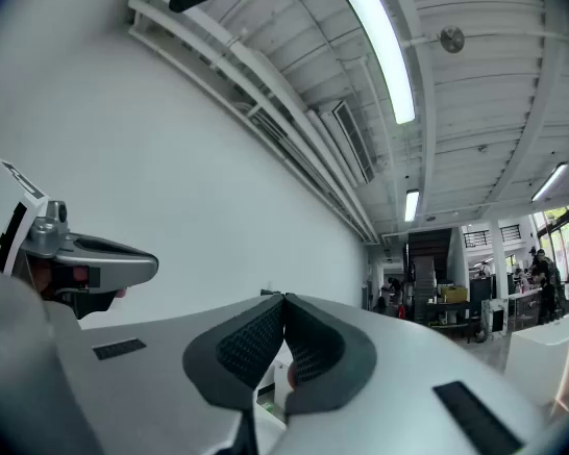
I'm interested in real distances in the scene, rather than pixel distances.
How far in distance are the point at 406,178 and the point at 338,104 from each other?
178.1 centimetres

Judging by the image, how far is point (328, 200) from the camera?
243.8 cm

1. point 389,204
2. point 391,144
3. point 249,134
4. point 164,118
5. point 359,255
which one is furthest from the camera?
point 359,255

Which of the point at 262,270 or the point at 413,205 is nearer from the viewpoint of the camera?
the point at 262,270

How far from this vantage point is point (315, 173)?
1.986 metres

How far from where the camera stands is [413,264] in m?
3.453

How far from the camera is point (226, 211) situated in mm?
1151

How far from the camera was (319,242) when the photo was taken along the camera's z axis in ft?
7.413

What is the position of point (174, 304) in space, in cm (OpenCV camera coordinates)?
(-65.9, 47.5, 79.6)

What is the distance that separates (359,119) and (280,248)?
1621 mm

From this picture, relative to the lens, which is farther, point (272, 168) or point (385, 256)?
point (385, 256)

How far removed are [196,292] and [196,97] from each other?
4.833 ft

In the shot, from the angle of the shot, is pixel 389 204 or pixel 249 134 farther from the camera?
pixel 389 204

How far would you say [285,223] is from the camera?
168.5 cm

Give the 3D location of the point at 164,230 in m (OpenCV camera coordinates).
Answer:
(-0.711, 0.028, 0.803)

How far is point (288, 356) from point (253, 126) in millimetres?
2155

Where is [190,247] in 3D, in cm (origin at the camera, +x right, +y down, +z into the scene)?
(-60.1, 13.3, 92.1)

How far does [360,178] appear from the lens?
1985 millimetres

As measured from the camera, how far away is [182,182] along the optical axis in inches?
35.32

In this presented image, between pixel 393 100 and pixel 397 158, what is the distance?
1125 mm

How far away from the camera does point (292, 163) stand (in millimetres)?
1718

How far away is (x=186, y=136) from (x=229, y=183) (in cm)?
48.0

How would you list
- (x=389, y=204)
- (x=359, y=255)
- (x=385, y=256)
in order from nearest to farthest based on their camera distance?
(x=389, y=204), (x=359, y=255), (x=385, y=256)
